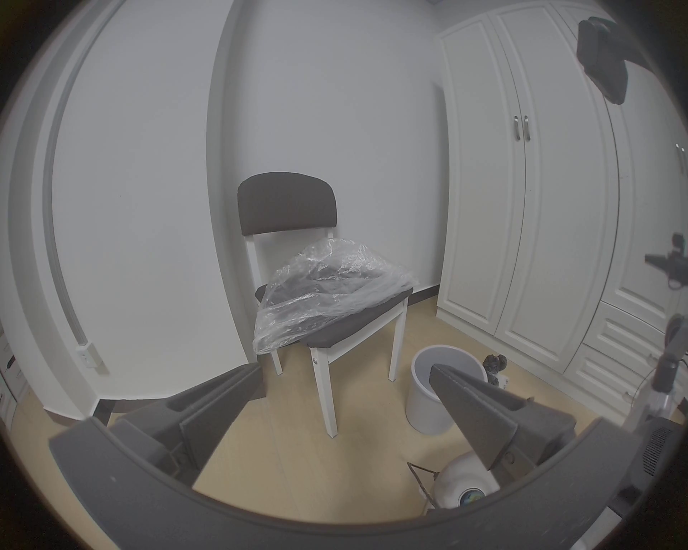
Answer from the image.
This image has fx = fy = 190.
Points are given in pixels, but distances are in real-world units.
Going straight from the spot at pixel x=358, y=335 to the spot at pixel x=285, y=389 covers 490 mm.
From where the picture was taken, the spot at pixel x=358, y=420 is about 539 mm away.
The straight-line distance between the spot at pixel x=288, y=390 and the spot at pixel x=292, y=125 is 1101 mm.
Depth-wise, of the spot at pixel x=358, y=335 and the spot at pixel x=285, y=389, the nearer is the spot at pixel x=358, y=335.
